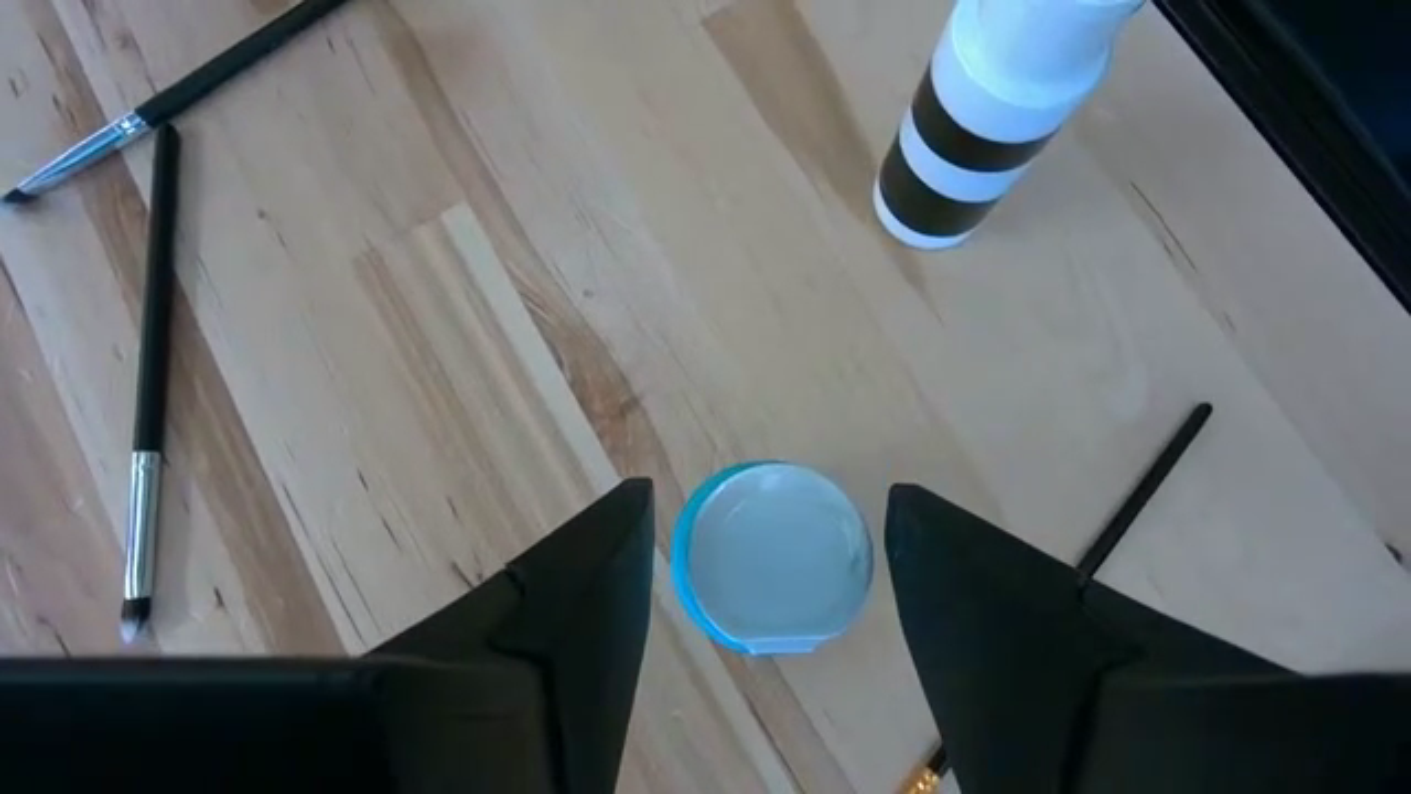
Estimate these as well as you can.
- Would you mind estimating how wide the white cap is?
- Approximately 2.9 cm.
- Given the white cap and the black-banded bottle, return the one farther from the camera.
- The black-banded bottle.
